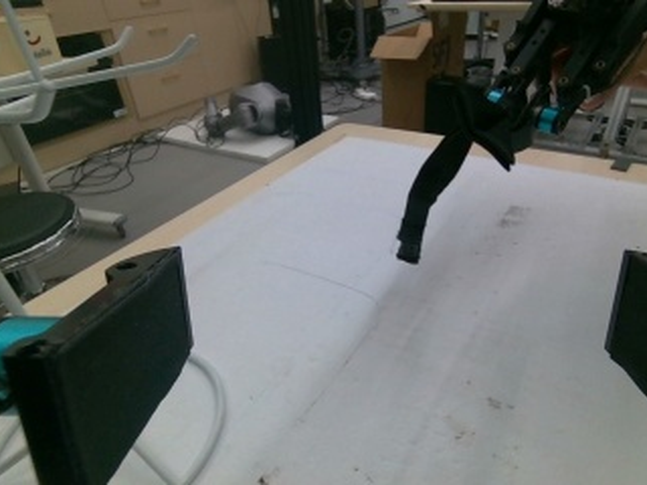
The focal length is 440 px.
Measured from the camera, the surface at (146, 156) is 2.509 m away.
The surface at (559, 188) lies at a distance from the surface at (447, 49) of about 2.075 m.
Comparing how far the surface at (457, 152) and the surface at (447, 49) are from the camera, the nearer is the surface at (457, 152).
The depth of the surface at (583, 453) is 0.237 m.
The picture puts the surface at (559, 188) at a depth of 0.494 m.
